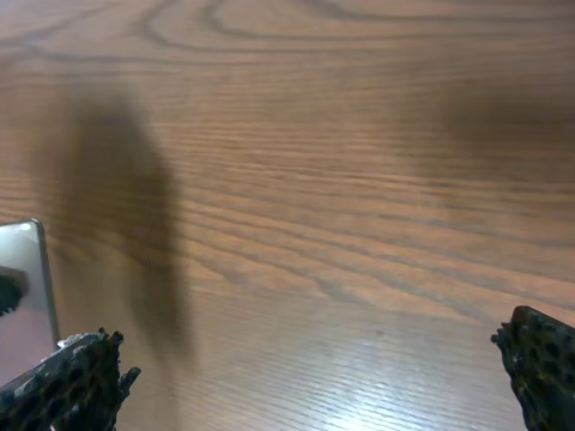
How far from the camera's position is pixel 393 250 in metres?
0.265

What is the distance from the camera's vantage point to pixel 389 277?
26.3 centimetres

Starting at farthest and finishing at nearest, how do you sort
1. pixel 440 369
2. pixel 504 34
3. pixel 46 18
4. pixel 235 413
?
pixel 46 18, pixel 235 413, pixel 504 34, pixel 440 369

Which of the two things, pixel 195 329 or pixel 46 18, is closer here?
pixel 195 329

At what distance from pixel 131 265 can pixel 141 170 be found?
9.1 centimetres

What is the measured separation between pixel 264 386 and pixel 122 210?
0.214 m

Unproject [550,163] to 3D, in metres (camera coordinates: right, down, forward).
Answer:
(0.163, -0.032, 0.236)

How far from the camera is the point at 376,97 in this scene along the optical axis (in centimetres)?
29.1

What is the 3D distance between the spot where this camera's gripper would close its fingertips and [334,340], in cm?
18.6

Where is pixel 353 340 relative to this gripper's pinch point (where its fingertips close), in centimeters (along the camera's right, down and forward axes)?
(4.4, 5.1, 17.1)

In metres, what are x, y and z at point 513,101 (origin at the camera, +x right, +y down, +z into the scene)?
(0.149, -0.075, 0.251)

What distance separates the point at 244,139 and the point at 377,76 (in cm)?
12.0

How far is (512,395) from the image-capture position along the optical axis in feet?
0.265

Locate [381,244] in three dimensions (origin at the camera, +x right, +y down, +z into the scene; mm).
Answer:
(66, 20, 269)

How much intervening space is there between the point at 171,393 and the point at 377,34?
0.332 meters

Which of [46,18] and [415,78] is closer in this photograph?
[415,78]

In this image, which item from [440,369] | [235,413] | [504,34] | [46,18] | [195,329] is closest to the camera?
[440,369]

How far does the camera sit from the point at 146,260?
13.96 inches

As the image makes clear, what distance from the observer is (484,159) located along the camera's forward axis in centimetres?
25.2

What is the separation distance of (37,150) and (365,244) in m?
0.401

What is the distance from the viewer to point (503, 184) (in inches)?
9.61

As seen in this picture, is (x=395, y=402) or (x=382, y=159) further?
(x=382, y=159)

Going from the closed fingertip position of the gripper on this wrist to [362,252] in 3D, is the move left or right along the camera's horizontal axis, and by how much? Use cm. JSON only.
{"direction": "right", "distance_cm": 5.1}

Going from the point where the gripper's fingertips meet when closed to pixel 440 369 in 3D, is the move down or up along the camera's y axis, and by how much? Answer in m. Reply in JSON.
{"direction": "down", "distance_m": 0.062}

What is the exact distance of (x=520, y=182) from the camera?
0.241m

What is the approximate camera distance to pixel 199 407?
1.001ft

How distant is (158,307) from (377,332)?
189 millimetres
